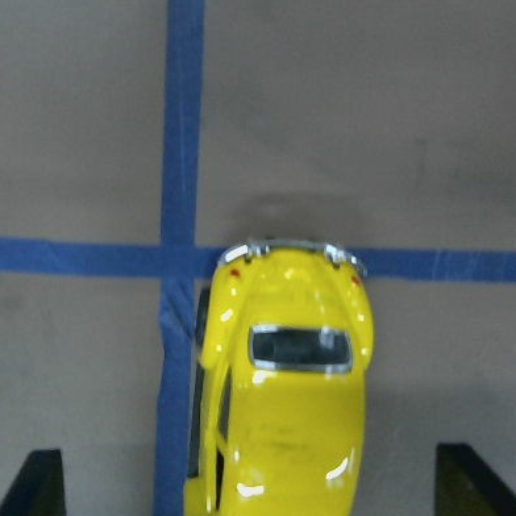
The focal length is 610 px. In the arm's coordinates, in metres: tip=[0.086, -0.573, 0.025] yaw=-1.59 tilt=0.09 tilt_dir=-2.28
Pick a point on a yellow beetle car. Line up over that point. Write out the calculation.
Yellow beetle car: at (283, 331)
Going straight down, the gripper lands at: (245, 460)
Gap right in the image ≈ 0.010 m
Gap up in the image ≈ 0.034 m
Image right, in the arm's axes = (cos(yaw), sin(yaw)) = (cos(-1.59), sin(-1.59)) = (-0.019, -1.000)
Image up, in the arm's axes = (-sin(yaw), cos(yaw)) = (1.000, -0.019)
Move = gap right · image right + gap up · image up = 0.010 · (-0.019, -1.000) + 0.034 · (1.000, -0.019) = (0.034, -0.011) m
Target = tip + move = (0.086, -0.573) + (0.034, -0.011) = (0.120, -0.584) m
Distance to move = √(0.034² + (-0.011)²) = 0.036 m
Already lined up (within 0.02 m)? 0.036 ≥ 0.02, so no
